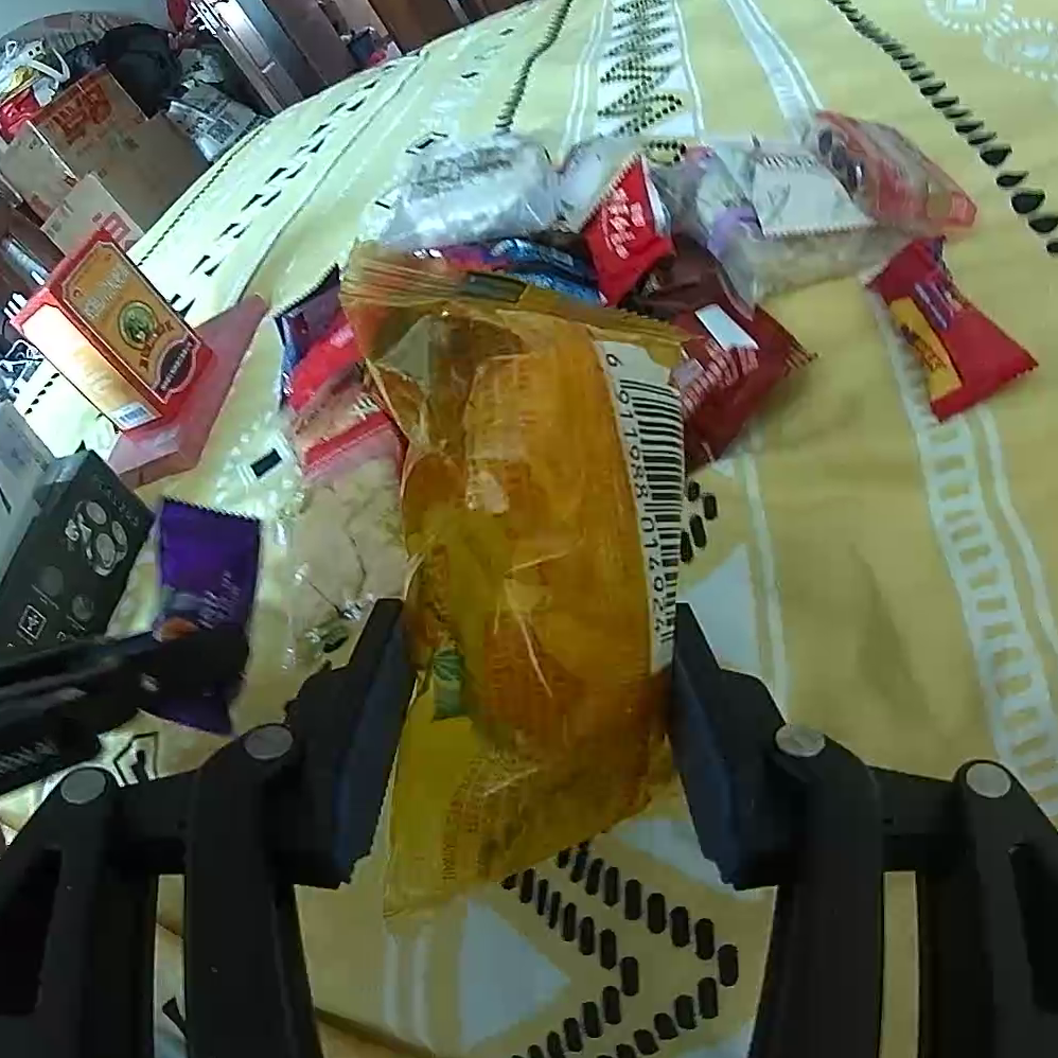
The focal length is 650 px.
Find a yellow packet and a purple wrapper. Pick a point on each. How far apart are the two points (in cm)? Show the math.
Yellow packet: at (538, 410), depth ≈ 9.4 cm
Purple wrapper: at (208, 553), depth ≈ 19.2 cm
Offset in the image plane ≈ 11.3 cm
Depth offset = 19.2 - 9.4 = 9.8 cm
Distance = sqrt(offset in the image plane^2 + depth offset^2) = sqrt(11.3^2 + 9.8^2) = 15.0 cm
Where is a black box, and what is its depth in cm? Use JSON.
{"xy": [72, 563], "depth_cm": 32.0}
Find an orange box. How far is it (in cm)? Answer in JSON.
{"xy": [97, 319], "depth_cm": 37.5}
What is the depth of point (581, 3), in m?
0.781
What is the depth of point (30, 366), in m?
1.289
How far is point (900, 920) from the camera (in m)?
0.101
